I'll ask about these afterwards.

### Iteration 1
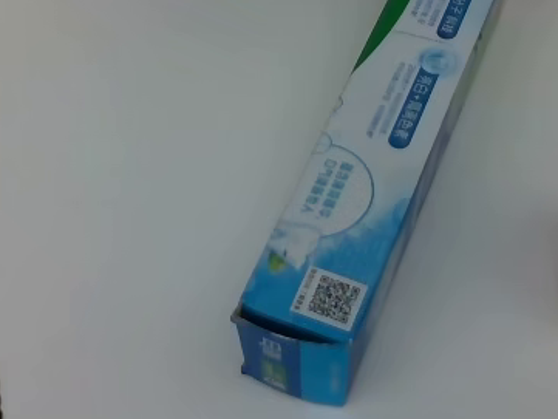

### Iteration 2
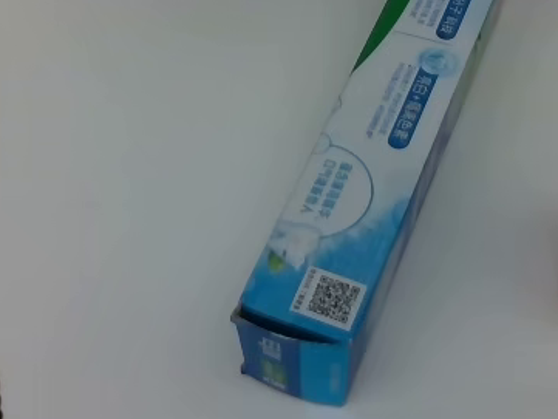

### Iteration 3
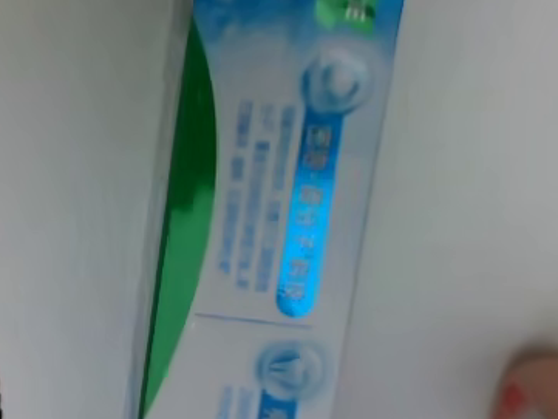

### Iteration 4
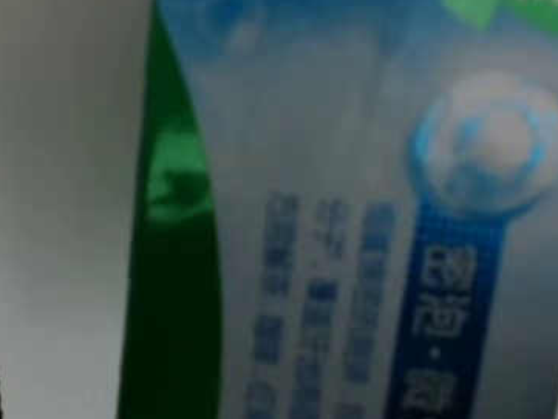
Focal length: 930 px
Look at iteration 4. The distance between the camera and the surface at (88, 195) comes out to 14.4 centimetres.
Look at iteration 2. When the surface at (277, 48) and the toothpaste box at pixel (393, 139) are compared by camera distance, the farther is the surface at (277, 48).
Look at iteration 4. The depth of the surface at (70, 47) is 13.5 centimetres.
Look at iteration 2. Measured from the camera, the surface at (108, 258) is 39.5 centimetres away.
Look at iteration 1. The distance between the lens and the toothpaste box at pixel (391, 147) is 34.8 centimetres.
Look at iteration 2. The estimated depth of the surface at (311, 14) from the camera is 46.4 centimetres.
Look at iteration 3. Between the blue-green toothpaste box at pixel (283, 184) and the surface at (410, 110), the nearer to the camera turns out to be the blue-green toothpaste box at pixel (283, 184).
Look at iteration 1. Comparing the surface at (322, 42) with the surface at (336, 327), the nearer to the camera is the surface at (336, 327).
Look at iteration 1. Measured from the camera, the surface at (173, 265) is 39.2 centimetres away.
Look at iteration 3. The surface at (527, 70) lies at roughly 25.5 centimetres from the camera.
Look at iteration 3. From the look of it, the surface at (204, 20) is 20.0 centimetres from the camera.
